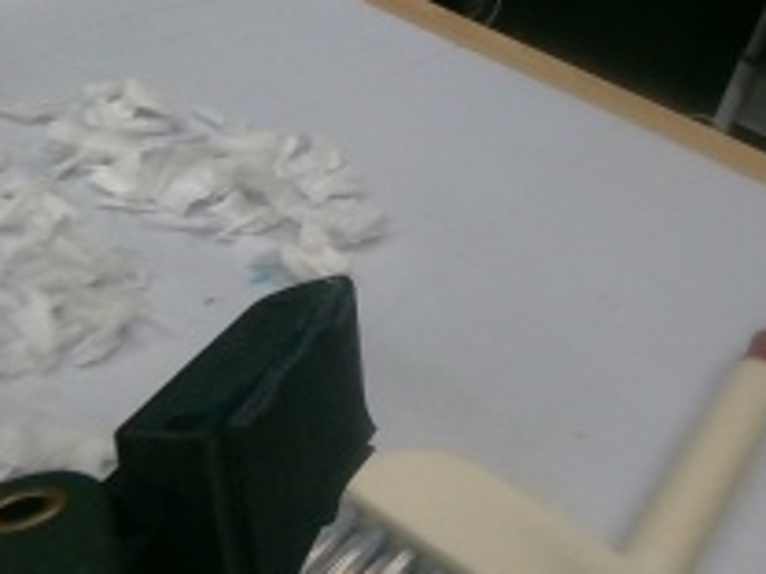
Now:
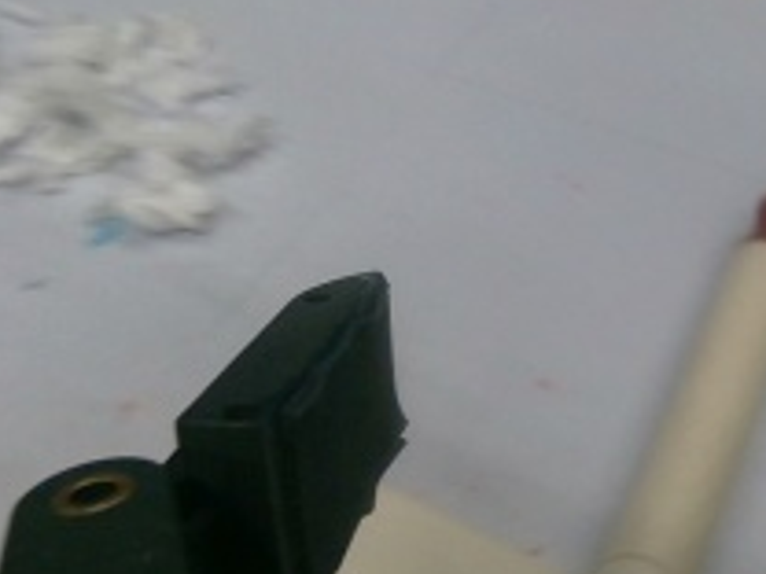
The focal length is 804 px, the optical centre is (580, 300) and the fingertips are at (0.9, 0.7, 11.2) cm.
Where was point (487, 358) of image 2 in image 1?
[536, 408]
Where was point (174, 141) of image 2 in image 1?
[321, 221]
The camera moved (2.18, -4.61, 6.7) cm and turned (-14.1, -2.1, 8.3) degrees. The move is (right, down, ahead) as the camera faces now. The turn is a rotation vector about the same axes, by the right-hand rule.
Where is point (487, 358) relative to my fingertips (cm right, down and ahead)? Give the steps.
In image 1: (536, 408)
Lens distortion: small
With the camera's turn undone = (536, 408) rotated by (14.1, 2.1, -8.3) degrees = (567, 213)
Shift in y = 213 - 358 = -145 px
Pixels from centre = 213 - 300 = -87 px
Depth = (focal length × move down - pixels from centre × move ahead) / shift = (804 × (-4.61) - (-87) × 6.7) / (-145) = (-3706.44 - (-582.9)) / (-145) = -3123.54 / (-145) = 21.5 cm
Right of the camera = (x - centre x) × depth / focal length = (487 - 580) × 21.5 / 804 = -2.5 cm
Down from the camera = (y - centre y) × depth / focal length = (358 - 300) × 21.5 / 804 = 1.6 cm
Offset = (right, down, depth) - fingertips = (-2.5, 1.6, 21.5) - (0.9, 0.7, 11.2) = (-3.4, 0.9, 10.3) cm
Would the fingertips close on that exact spot? no
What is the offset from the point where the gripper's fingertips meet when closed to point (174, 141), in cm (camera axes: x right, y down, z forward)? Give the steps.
In image 1: (321, 221)
Lens distortion: small
With the camera's turn undone = (321, 221) rotated by (14.1, 2.1, -8.3) degrees = (317, 54)
Shift in x = 317 - 174 = 143 px
Pixels from centre = 317 - 580 = -263 px
Depth = (focal length × move right - pixels from centre × move ahead) / shift = (804 × 2.18 - (-263) × 6.7) / 143 = (1752.72 - (-1762.1)) / 143 = 3514.82 / 143 = 24.6 cm
Right of the camera = (x - centre x) × depth / focal length = (174 - 580) × 24.6 / 804 = -12.4 cm
Down from the camera = (y - centre y) × depth / focal length = (141 - 300) × 24.6 / 804 = -4.9 cm
Offset = (right, down, depth) - fingertips = (-12.4, -4.9, 24.6) - (0.9, 0.7, 11.2) = (-13.3, -5.6, 13.4) cm
Would the fingertips close on that exact spot? no
